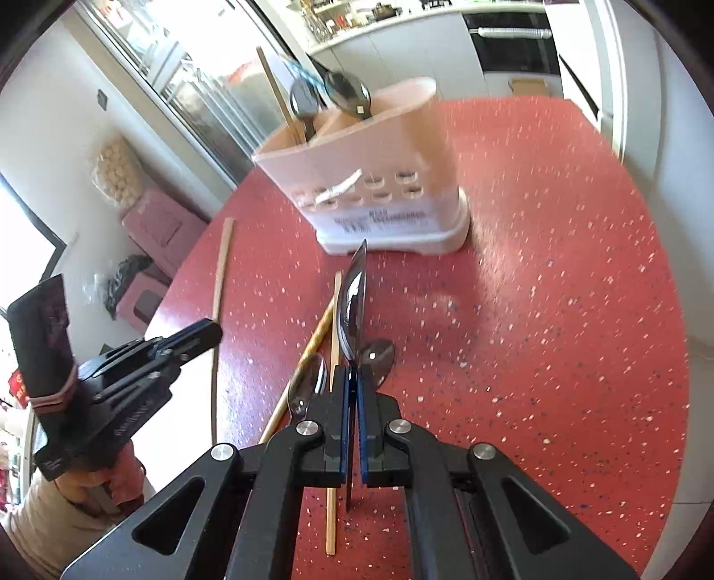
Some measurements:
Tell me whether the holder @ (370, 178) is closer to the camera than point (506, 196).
Yes.
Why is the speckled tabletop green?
It's not green; it's red.
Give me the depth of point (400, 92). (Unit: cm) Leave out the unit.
16.9
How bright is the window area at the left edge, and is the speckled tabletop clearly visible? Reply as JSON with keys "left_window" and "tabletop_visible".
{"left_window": "very bright, washed out", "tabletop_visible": true}
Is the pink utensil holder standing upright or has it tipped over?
The pink utensil holder is standing upright.
